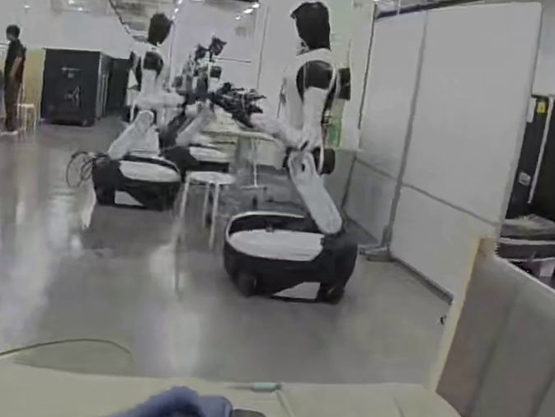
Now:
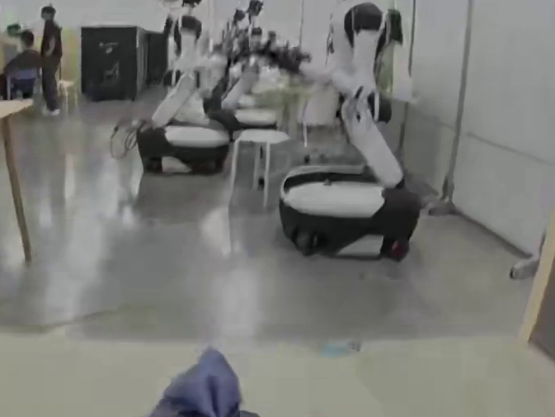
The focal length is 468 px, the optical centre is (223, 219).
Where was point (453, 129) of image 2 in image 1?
[395, 180]
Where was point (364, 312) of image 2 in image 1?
[297, 352]
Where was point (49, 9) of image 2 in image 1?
[14, 29]
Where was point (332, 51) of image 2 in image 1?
[284, 102]
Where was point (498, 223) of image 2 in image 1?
[432, 271]
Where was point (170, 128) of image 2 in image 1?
[125, 162]
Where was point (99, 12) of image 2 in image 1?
[64, 35]
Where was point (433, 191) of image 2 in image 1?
[372, 239]
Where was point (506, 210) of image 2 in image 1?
[441, 260]
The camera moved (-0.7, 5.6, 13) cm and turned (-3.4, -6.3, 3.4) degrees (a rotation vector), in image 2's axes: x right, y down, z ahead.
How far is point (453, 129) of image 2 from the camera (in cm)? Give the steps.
In image 1: (395, 180)
Lens distortion: too large to triangulate
Estimated depth ~ 290.7 cm
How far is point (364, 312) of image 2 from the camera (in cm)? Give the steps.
In image 1: (297, 352)
Lens distortion: too large to triangulate
Estimated depth ~ 182.1 cm
